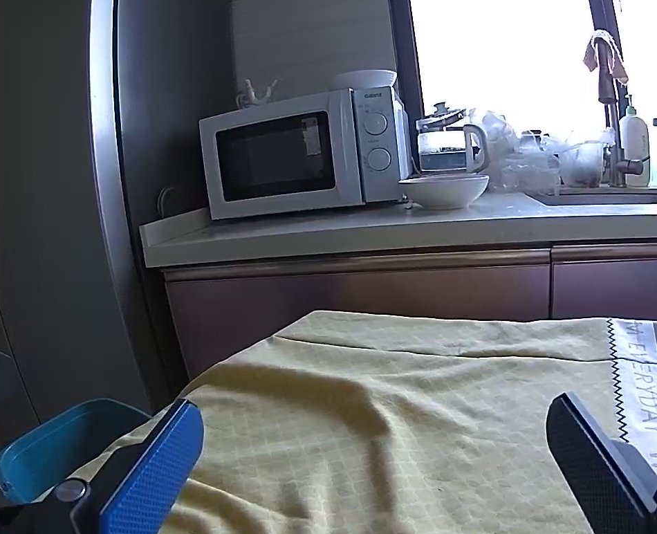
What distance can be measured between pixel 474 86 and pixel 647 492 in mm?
1332

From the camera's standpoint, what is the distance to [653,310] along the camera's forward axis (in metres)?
0.57

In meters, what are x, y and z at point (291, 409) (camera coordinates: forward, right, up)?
(0.334, -0.032, -0.116)

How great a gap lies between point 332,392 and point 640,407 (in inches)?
9.74

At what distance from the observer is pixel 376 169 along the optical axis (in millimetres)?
855

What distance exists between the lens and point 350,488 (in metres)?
0.23

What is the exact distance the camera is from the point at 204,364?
2.756 ft

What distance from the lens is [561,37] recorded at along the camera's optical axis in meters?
1.06

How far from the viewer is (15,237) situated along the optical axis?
0.80m

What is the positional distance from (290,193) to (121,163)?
36.9 centimetres

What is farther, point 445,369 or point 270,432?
point 445,369

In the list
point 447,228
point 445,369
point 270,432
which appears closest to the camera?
point 270,432

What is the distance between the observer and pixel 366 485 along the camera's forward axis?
0.24 meters

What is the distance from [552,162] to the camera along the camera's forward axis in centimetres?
101.8

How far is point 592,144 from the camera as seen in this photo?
3.135 feet

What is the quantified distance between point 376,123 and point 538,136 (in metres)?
0.54

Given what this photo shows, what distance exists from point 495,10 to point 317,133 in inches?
31.58

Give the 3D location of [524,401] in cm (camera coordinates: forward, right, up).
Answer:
(29.1, 15.0, -10.4)

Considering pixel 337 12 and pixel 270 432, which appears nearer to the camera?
pixel 270 432

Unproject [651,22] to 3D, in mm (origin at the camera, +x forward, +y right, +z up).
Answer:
(952, 1066, 865)

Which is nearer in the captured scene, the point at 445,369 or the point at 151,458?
the point at 151,458

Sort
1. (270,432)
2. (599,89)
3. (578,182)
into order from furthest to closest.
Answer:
(578,182)
(599,89)
(270,432)

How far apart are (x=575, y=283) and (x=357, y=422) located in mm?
492
